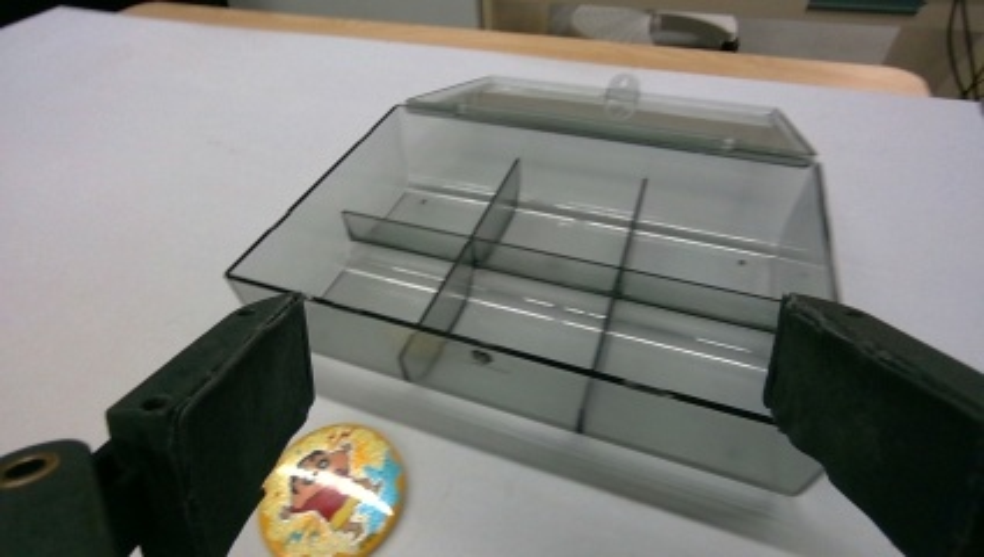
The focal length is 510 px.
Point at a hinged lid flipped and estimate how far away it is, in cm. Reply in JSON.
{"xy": [620, 114], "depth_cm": 30.5}
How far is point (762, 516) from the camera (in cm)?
14.6
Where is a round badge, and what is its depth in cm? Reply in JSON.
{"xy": [333, 486], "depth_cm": 15.4}
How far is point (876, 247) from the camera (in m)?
0.220
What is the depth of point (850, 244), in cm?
22.2
